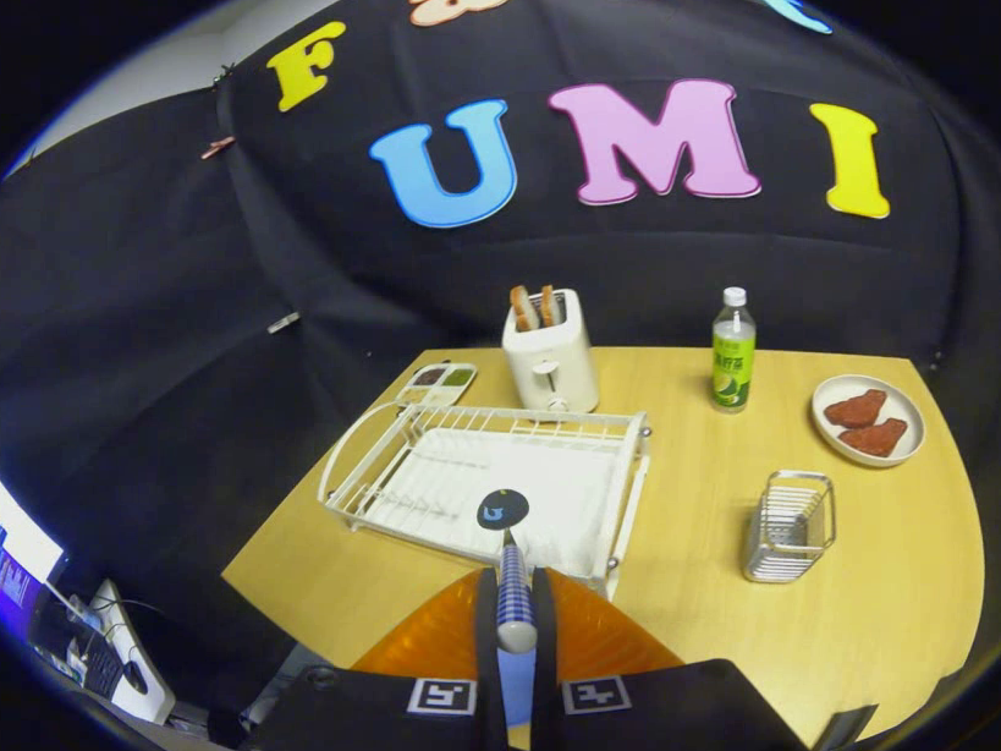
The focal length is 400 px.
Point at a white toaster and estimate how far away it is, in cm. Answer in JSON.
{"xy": [551, 354], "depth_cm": 57.1}
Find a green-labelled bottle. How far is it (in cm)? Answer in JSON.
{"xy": [733, 351], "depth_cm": 49.9}
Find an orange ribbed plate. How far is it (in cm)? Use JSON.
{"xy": [424, 636], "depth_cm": 9.0}
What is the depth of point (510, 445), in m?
0.618
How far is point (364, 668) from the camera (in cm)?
7.2
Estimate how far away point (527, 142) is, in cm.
59.1
